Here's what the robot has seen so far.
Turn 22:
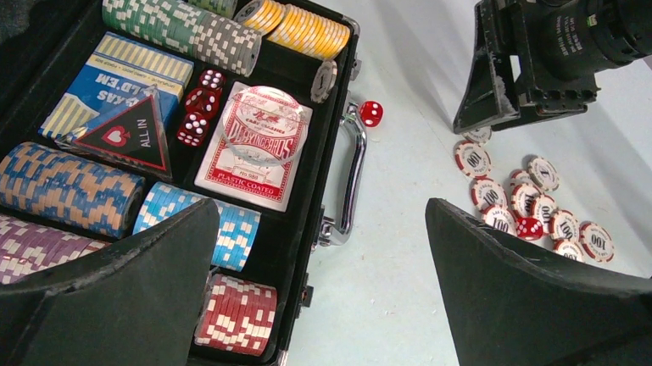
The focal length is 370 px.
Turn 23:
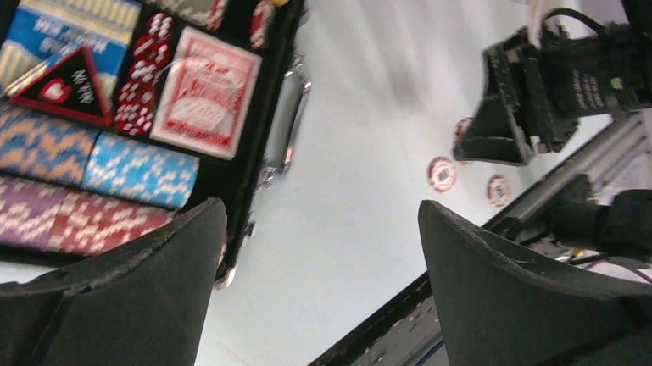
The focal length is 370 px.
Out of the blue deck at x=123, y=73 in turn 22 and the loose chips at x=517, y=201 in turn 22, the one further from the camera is the loose chips.
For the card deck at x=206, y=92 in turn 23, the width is 0.067 metres.
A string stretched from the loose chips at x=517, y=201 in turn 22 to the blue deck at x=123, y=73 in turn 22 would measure 0.355 metres.
